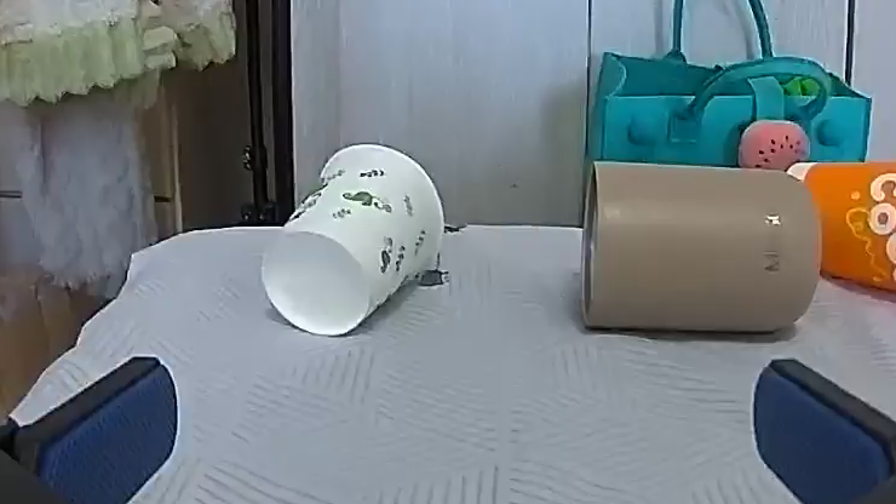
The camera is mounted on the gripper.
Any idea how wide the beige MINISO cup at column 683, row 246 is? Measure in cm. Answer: 7.3
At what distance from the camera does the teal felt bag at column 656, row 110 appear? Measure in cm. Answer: 86.7
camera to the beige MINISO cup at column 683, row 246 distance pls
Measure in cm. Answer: 37.6
